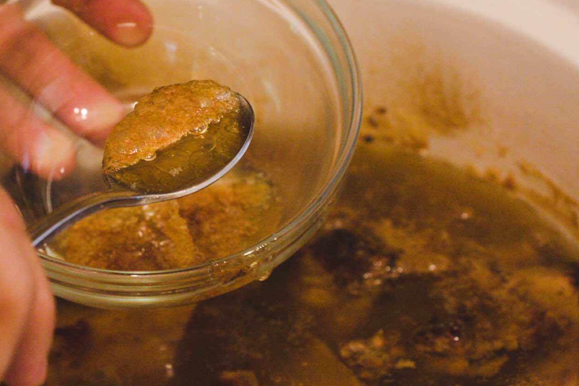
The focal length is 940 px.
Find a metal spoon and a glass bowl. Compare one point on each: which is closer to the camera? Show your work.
Metal spoon: pixel (142, 198), depth ≈ 23.8 cm
Glass bowl: pixel (184, 44), depth ≈ 29.5 cm
Comparison: 23.8 < 29.5
Closer: metal spoon
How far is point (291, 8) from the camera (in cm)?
27.7
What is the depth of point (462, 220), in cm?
28.1
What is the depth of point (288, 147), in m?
0.278
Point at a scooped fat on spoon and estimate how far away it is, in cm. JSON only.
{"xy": [176, 137], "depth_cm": 24.2}
